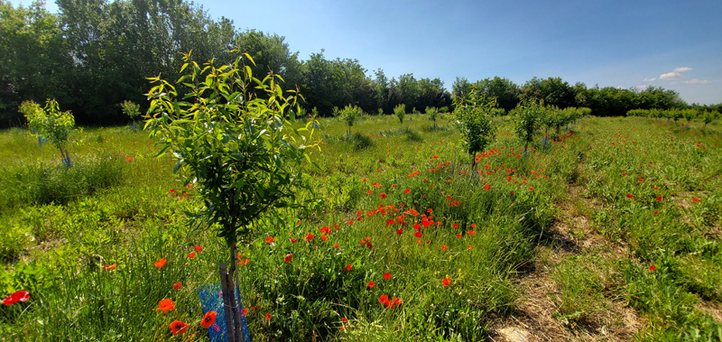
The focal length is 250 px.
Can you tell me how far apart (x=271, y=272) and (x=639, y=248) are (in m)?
4.28

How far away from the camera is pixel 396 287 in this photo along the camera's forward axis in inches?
91.0

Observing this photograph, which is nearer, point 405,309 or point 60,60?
point 405,309

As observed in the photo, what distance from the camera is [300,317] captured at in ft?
6.77

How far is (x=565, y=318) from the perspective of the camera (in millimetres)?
2230

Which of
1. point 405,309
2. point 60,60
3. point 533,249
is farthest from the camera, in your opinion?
point 60,60

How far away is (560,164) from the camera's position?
611 cm

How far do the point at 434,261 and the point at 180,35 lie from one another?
33.0 metres

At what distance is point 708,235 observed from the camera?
324cm

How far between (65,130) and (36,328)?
18.4 feet

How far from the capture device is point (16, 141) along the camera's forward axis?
8.38 metres

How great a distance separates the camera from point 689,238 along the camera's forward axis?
307cm

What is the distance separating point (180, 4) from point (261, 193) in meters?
35.3

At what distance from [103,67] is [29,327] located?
3083 centimetres

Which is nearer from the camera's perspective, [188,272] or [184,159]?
[184,159]

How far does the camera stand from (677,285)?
250 centimetres

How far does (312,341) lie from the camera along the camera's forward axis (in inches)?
75.3

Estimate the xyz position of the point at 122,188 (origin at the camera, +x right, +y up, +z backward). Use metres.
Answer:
(-4.23, -0.30, -4.43)

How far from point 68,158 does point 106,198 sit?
2405 millimetres

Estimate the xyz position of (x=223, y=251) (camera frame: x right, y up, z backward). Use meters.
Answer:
(-1.40, -0.81, -2.53)

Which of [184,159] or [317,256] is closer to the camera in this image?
[184,159]

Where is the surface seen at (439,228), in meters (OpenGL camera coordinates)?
(1.05, -0.77, -3.32)

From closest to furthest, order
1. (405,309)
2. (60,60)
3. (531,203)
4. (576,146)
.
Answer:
(405,309)
(531,203)
(576,146)
(60,60)
